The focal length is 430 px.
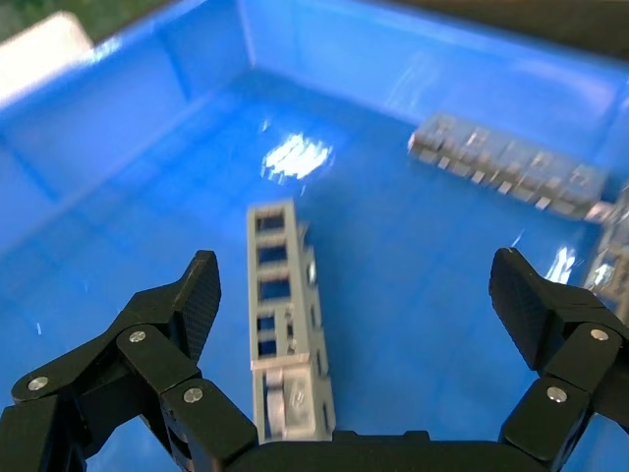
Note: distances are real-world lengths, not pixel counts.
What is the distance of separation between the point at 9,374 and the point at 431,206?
0.818 ft

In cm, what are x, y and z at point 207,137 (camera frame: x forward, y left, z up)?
(31.9, 7.8, 7.3)

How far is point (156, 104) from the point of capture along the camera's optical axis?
0.316 metres

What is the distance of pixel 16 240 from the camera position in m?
0.271

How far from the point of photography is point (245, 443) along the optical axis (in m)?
0.075

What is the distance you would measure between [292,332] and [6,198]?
0.198 metres

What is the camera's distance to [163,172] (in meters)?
0.300

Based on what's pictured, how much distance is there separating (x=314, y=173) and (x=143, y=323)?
0.190 meters

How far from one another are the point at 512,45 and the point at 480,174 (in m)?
0.076

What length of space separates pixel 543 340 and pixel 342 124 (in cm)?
23.1

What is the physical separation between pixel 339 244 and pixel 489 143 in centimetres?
12.1

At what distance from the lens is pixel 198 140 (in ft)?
1.044

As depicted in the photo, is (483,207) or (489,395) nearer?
(489,395)

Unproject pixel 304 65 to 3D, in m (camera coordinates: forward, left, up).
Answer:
(0.348, 0.008, 0.138)

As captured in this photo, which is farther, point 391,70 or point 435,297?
point 391,70

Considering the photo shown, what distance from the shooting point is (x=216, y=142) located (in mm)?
315

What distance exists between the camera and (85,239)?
0.269 meters

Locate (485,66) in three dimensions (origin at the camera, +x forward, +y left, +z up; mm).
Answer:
(258, -105, 104)

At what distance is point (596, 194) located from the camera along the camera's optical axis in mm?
238

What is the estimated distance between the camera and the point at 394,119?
12.50 inches
